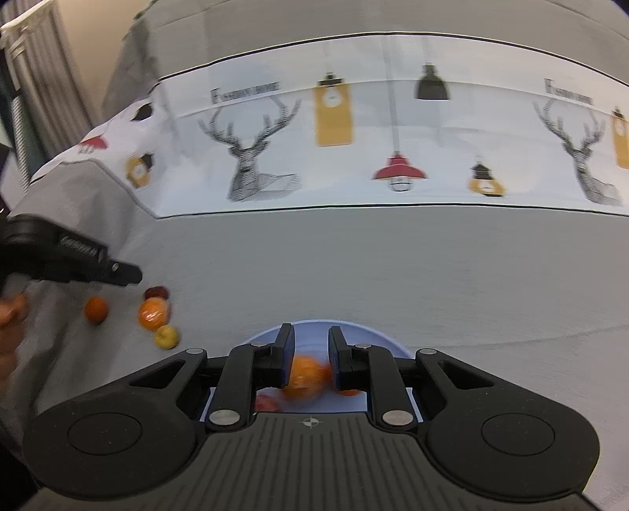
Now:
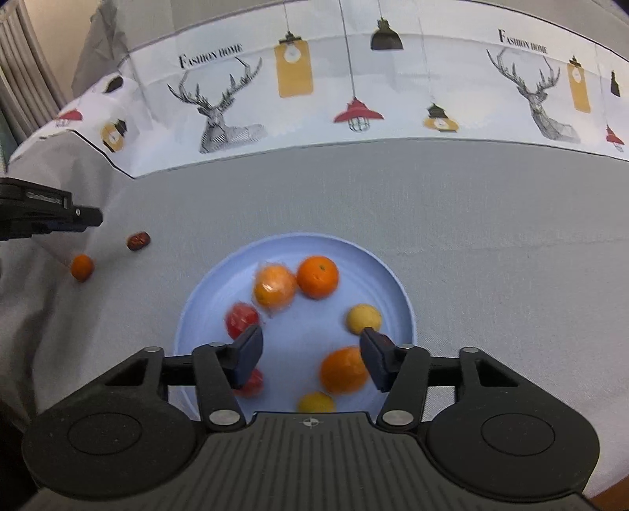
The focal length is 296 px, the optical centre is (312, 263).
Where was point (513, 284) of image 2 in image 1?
[549, 381]
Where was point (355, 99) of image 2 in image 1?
[397, 154]
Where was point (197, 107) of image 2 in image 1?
[229, 147]
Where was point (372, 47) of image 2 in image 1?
[418, 96]
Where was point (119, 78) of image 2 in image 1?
[149, 106]
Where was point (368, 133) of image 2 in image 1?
[410, 195]
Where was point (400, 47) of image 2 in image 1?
[446, 97]
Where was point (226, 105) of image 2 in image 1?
[260, 148]
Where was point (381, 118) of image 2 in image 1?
[424, 177]
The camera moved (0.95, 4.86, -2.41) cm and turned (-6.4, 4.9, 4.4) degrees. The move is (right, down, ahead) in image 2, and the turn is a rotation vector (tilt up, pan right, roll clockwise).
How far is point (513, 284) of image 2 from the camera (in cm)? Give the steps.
Same point in image 1: (549, 381)
Lens distortion: too large to triangulate
Estimated depth ≈ 24.0 cm
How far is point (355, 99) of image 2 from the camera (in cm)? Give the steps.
Same point in image 1: (397, 154)
Lens distortion: too large to triangulate
Estimated depth ≈ 43.9 cm
